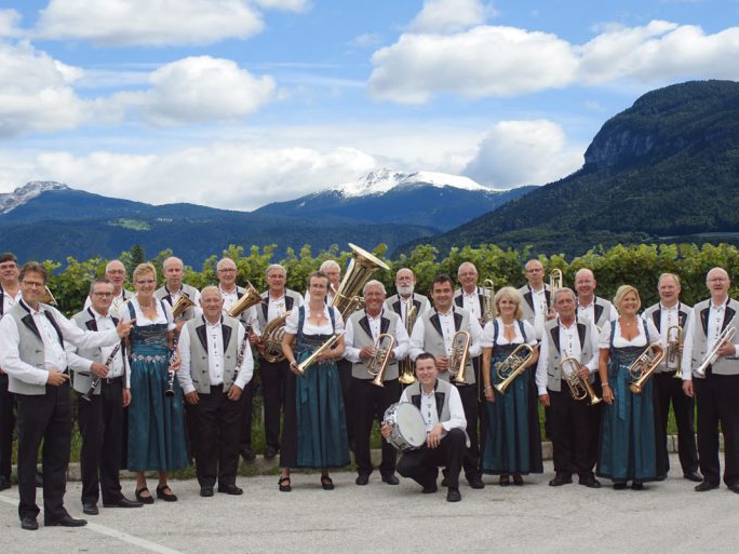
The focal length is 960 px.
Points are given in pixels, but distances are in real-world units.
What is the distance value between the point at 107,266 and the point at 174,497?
2.96 m

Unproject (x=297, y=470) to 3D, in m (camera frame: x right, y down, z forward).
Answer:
(-0.74, 2.00, 9.91)

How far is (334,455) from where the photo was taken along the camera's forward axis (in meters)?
9.34

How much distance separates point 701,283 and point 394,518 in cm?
699

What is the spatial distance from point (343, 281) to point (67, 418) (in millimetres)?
3494

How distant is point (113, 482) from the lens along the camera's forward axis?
27.9 feet

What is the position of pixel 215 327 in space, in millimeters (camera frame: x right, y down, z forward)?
(-1460, 482, 9101)

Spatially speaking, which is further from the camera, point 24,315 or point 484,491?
point 484,491

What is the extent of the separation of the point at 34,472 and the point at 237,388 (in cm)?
205

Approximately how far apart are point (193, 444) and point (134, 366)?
40.8 inches

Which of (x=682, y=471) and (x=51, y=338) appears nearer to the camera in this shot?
(x=51, y=338)

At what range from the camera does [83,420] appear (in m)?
8.27

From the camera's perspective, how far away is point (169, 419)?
28.9 ft

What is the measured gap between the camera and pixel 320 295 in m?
9.35

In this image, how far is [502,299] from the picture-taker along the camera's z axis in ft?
31.0

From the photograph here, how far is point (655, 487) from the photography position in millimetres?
9250

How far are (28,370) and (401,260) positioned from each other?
6.63 metres

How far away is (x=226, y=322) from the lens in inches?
360

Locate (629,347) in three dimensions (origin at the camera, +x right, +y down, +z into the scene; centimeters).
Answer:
(250, 67, 924)

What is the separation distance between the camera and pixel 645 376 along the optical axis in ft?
30.1

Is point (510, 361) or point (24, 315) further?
point (510, 361)
